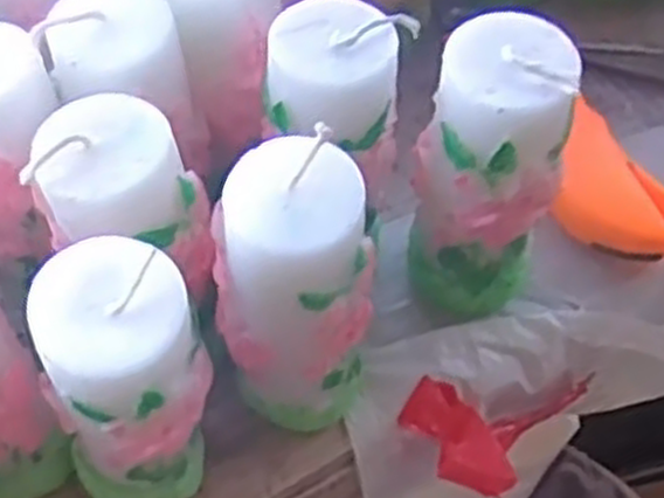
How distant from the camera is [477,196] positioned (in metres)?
0.28

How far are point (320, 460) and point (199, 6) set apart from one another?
0.15 m

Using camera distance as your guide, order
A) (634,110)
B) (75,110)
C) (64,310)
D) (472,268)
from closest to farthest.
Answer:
(64,310)
(75,110)
(472,268)
(634,110)

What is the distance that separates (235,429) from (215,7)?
0.14 meters

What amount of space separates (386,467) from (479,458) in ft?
0.12

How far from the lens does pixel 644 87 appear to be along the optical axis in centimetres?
39.2

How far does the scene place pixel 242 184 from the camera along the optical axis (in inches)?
9.26

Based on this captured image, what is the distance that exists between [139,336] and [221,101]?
114 millimetres

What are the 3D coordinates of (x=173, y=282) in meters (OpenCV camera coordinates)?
(-0.038, 0.008, 0.222)

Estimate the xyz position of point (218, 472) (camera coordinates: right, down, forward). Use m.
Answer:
(-0.037, 0.073, 0.302)

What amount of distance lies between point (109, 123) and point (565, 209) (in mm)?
171

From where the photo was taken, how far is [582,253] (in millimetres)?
342

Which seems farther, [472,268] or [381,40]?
[472,268]

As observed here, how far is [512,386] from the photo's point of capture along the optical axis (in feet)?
1.08

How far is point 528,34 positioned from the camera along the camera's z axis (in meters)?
0.26

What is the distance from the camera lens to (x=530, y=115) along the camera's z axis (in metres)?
0.25

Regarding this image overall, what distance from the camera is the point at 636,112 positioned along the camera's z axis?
1.272ft

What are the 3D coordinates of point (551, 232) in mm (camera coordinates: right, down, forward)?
(80, -6, 345)

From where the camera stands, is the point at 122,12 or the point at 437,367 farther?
the point at 437,367

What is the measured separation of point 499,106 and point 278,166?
62 mm

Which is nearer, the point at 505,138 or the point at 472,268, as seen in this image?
the point at 505,138

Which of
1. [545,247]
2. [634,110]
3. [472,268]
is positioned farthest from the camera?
[634,110]

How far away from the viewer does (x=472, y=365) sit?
0.32 metres
